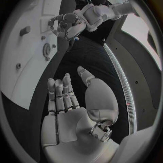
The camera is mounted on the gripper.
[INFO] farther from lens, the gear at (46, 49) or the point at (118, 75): the point at (118, 75)
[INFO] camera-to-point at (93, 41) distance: 224.1 cm
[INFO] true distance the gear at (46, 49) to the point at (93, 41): 287.3 cm
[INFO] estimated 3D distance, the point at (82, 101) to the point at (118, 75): 150.5 cm
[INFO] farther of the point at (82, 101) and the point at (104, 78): the point at (104, 78)
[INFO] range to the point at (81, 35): 227.5 cm
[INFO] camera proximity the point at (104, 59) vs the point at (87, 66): the point at (87, 66)
